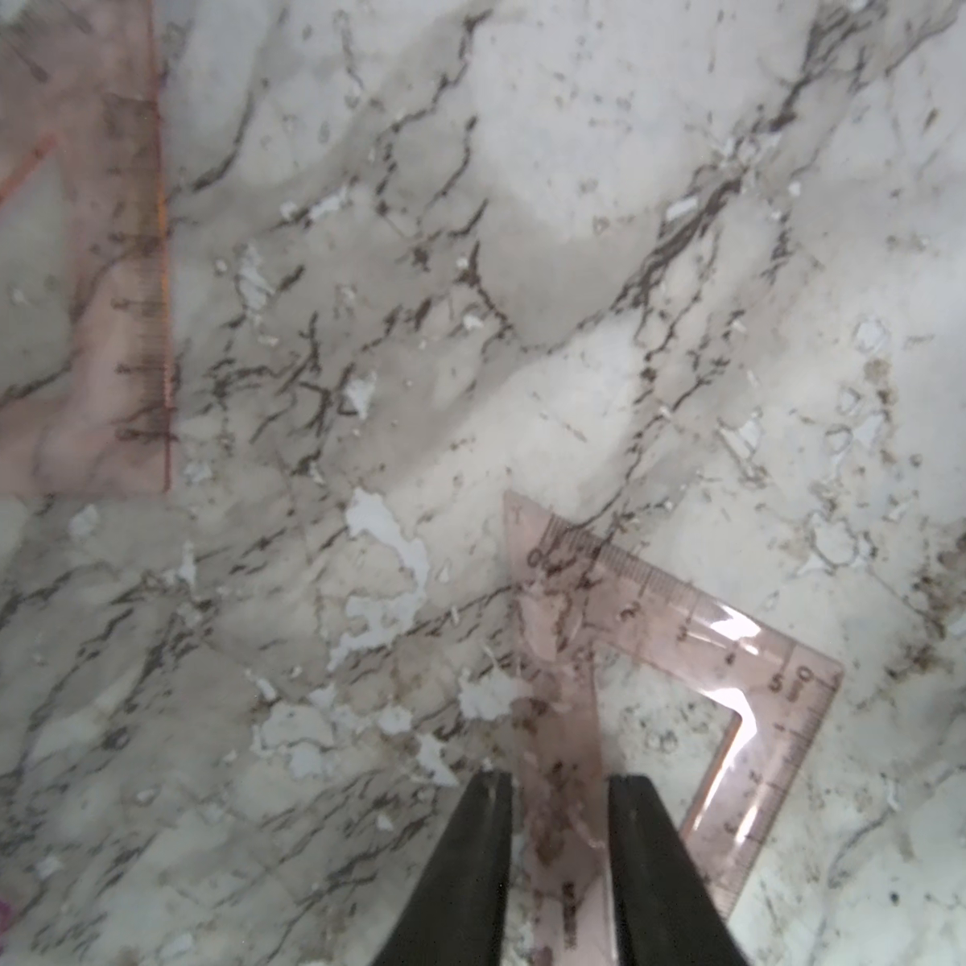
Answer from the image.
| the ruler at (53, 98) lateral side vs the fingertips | Left |
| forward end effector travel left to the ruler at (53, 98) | 4.0 centimetres |
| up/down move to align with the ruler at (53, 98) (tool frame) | Up: 10.2 centimetres |
